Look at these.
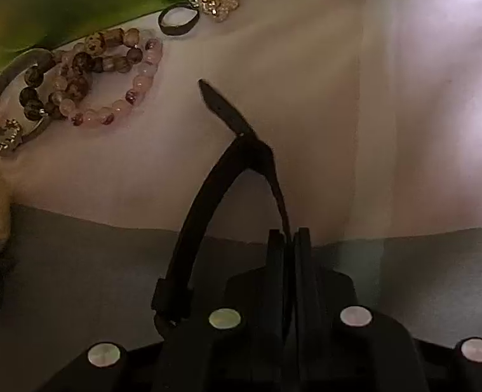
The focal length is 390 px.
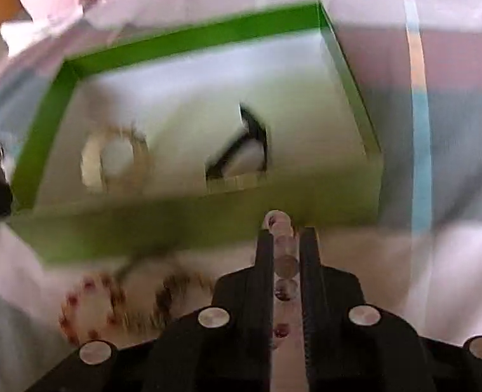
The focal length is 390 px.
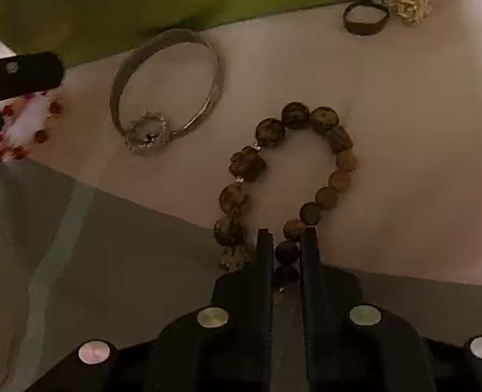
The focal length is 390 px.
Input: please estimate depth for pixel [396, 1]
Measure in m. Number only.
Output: 0.143
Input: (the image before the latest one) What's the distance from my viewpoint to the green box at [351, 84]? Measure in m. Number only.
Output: 0.265
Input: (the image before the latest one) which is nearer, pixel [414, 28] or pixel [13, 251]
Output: pixel [13, 251]
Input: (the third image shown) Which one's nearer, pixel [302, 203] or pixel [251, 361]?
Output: pixel [251, 361]
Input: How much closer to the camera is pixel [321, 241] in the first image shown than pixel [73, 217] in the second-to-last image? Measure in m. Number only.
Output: 0.118
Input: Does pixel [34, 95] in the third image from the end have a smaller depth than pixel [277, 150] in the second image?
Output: Yes
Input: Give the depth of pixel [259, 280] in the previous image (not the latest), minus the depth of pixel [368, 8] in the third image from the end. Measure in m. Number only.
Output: -0.063
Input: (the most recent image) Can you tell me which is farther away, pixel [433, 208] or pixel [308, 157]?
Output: pixel [308, 157]
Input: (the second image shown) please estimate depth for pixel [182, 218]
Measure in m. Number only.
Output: 0.254
